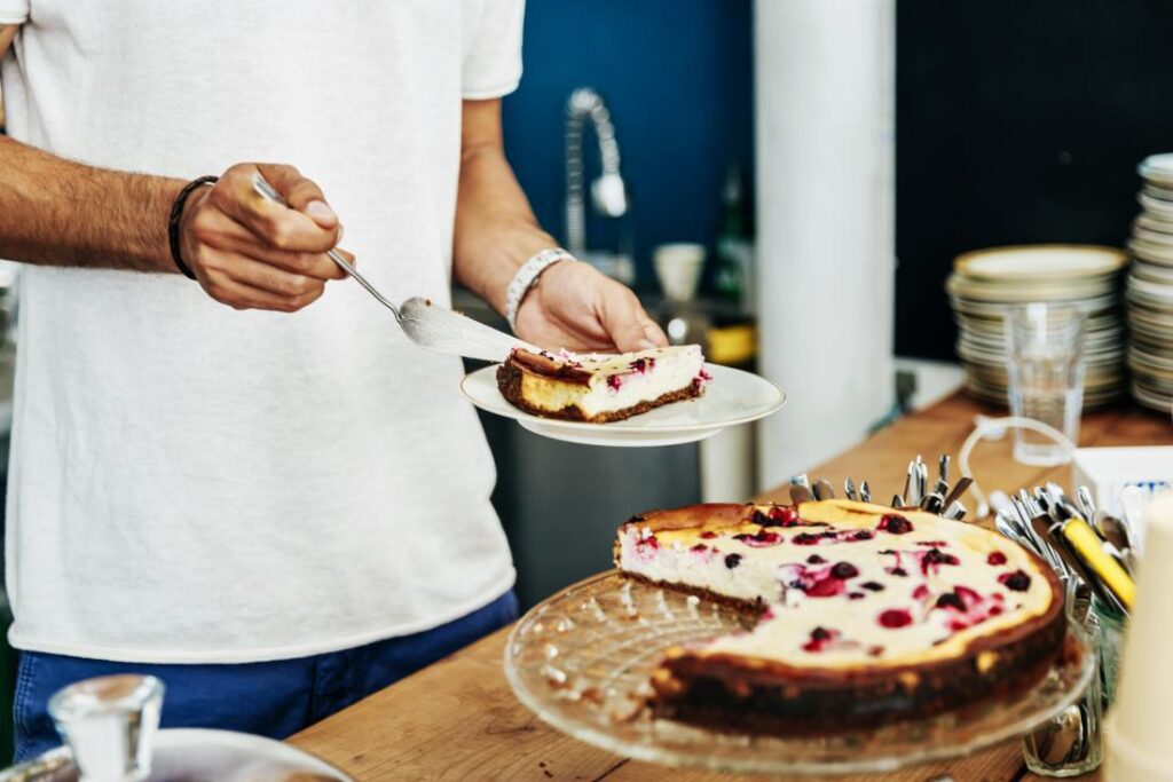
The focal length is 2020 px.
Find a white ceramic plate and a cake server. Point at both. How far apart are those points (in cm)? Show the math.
White ceramic plate: pixel (652, 425), depth ≈ 116.5 cm
Cake server: pixel (424, 311), depth ≈ 123.2 cm
Difference in the image plane ≈ 15.3 cm
Depth difference = 123.2 - 116.5 = 6.7 cm
Distance = √(difference in the image plane² + depth difference²) = √(15.3² + 6.7²) = 16.7 cm
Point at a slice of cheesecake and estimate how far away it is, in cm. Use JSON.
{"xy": [600, 382], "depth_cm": 127.2}
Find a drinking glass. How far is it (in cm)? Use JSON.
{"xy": [1045, 377], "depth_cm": 166.9}
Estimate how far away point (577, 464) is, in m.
2.037
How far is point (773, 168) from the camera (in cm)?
216.5
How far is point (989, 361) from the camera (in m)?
1.832
